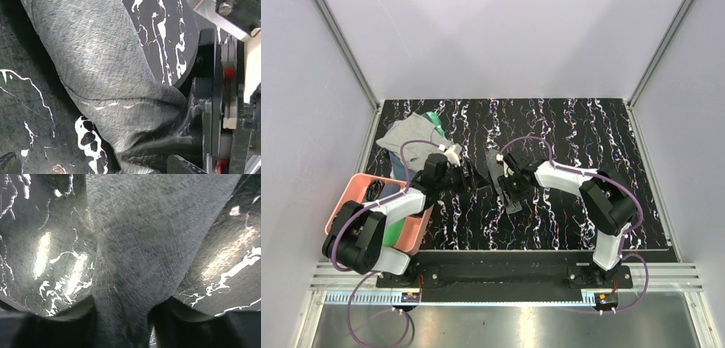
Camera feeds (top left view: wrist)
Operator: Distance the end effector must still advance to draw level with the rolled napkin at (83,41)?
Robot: 8.3cm
